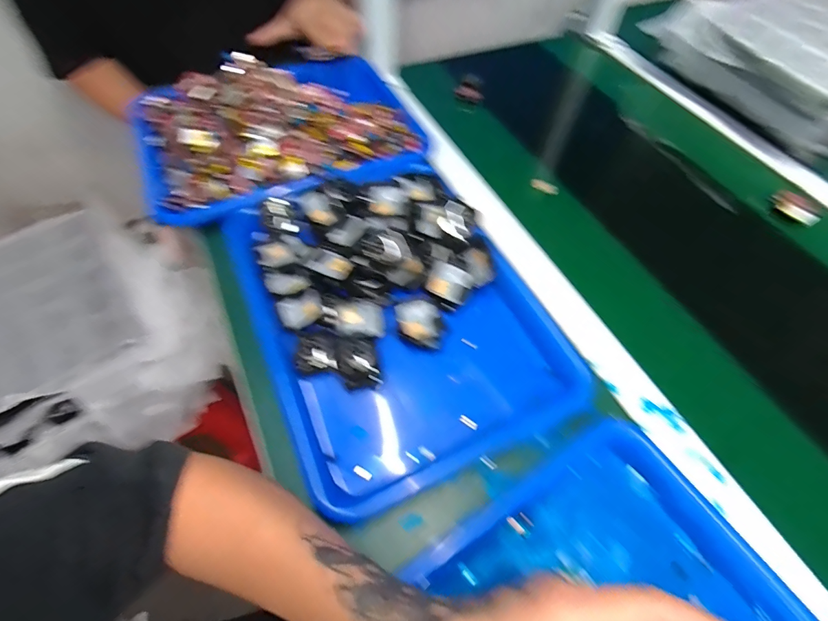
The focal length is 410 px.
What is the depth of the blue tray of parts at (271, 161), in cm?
51.0
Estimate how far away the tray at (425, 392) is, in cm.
39.1
